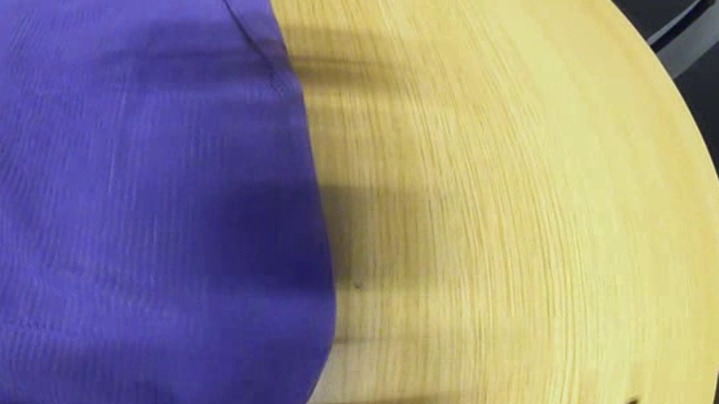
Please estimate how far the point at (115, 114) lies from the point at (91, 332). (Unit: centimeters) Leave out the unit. 9.1
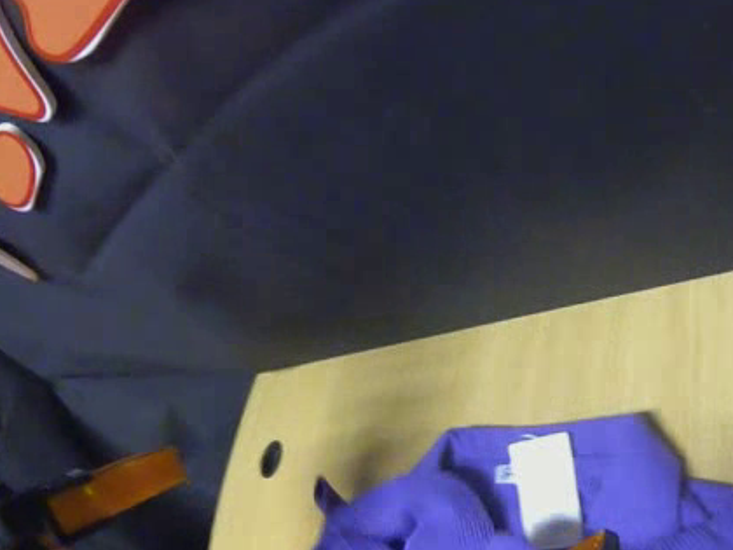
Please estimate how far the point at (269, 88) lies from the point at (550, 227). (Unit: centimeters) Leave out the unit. 17.8
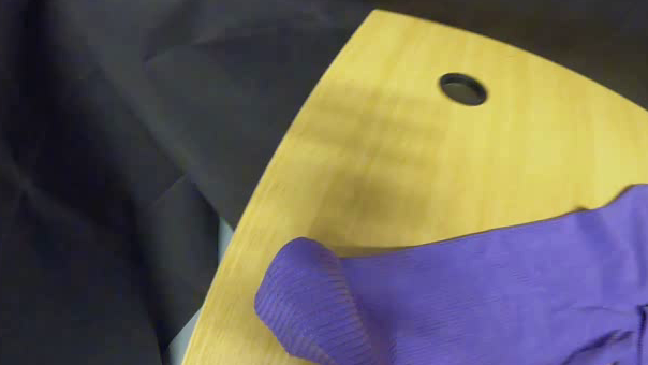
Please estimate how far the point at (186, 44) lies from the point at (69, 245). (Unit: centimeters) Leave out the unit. 39.0
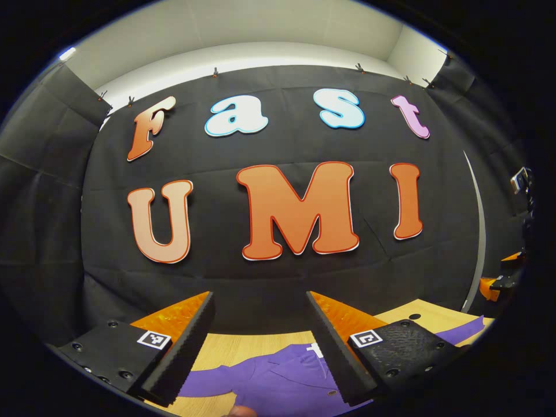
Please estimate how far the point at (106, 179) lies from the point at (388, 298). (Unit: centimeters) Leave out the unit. 140.5
